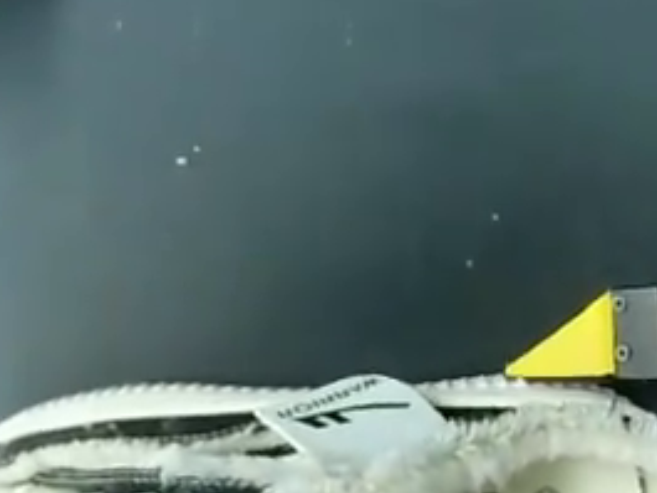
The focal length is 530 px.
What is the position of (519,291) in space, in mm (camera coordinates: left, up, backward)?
(-61, -11, -161)

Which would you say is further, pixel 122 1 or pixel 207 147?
pixel 122 1

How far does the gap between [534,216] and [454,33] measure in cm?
7.2

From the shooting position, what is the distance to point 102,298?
18.3 cm

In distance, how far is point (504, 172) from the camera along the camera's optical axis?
0.555ft

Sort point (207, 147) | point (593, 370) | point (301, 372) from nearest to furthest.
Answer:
point (593, 370) < point (301, 372) < point (207, 147)

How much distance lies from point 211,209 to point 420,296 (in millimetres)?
77

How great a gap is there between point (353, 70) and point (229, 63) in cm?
4.7

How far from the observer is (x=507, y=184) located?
168 mm

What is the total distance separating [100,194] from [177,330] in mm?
65

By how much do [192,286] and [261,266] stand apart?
0.085ft

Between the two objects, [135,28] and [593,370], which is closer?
[593,370]

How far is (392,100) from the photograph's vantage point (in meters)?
0.18

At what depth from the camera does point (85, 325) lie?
18.2cm

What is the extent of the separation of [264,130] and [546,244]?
10.3 cm

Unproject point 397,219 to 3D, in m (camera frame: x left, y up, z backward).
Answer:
(-0.023, 0.009, -0.171)

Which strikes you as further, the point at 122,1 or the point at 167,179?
the point at 122,1

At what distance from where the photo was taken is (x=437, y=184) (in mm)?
172

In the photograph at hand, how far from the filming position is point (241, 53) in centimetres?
19.5

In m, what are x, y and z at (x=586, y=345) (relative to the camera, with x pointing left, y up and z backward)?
(-0.066, -0.019, -0.119)

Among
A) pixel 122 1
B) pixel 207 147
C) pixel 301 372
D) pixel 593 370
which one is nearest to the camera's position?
pixel 593 370

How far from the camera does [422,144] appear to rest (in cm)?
17.5

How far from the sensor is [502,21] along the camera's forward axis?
0.592 ft
